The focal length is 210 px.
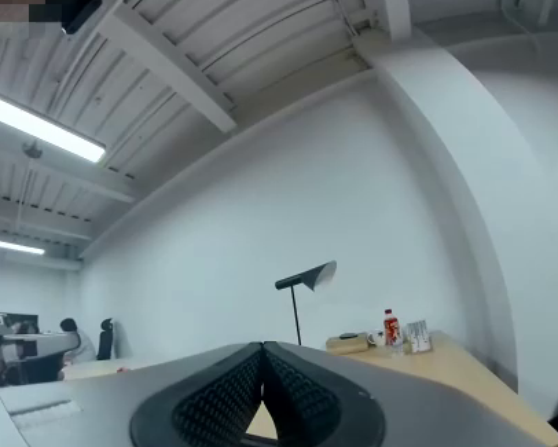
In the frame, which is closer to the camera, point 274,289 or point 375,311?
point 375,311

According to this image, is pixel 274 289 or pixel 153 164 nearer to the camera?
pixel 274 289

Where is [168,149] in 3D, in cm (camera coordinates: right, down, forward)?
(-134.6, -93.5, 229.5)

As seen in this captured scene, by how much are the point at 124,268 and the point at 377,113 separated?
3.400 metres

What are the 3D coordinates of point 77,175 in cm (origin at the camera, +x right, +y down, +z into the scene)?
(-237.3, -62.3, 182.3)

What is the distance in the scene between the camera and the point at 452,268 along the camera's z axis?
1.010 m

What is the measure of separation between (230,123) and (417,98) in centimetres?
153.7

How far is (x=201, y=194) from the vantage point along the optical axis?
2011mm

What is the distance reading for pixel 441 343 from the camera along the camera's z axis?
28.76 inches

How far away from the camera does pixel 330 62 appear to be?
5.478ft

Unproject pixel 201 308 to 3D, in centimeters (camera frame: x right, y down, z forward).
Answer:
(-69.3, 76.2, 168.4)

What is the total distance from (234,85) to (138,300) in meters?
2.654

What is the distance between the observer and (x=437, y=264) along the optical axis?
1055mm

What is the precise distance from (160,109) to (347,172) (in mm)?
1873

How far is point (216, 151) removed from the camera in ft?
6.560

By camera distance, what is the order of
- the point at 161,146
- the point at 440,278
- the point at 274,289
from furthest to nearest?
the point at 161,146
the point at 274,289
the point at 440,278

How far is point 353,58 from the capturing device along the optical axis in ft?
5.237

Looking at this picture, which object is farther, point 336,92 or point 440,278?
point 336,92

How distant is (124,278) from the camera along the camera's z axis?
2365 mm

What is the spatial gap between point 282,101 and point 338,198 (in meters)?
1.064

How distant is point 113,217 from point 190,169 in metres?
1.858

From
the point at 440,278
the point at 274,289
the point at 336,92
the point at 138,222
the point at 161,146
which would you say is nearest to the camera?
the point at 440,278

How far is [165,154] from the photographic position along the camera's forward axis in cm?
236.1
